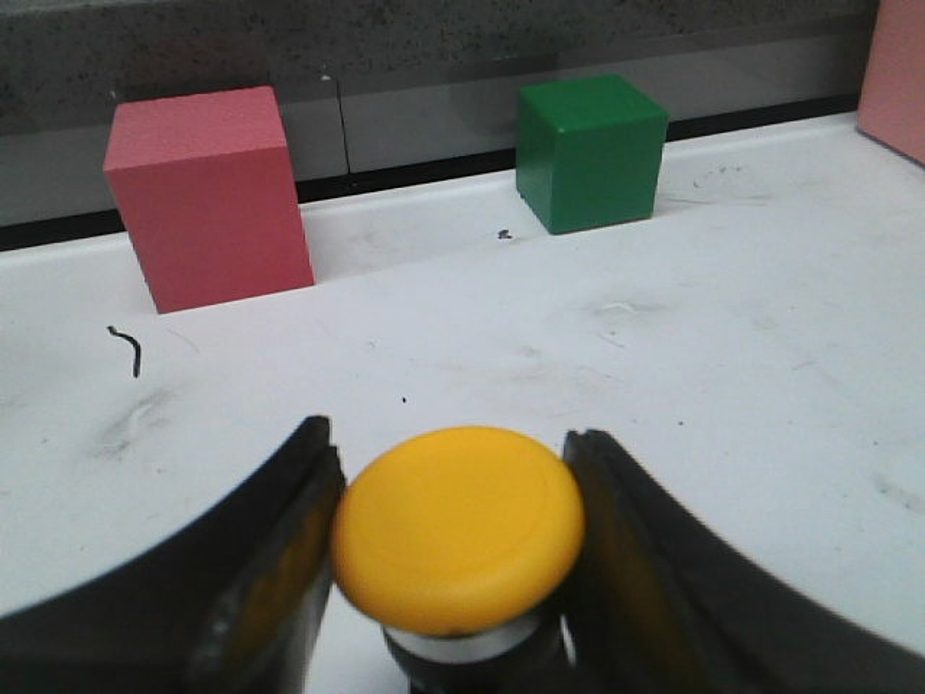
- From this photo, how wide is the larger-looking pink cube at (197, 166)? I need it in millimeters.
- About 57 mm
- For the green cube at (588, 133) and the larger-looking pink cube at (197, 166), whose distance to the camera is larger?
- The green cube
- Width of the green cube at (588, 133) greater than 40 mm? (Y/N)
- Y
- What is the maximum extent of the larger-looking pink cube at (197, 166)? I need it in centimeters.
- About 8.1 cm
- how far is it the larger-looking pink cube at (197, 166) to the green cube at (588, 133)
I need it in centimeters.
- About 14.6 cm
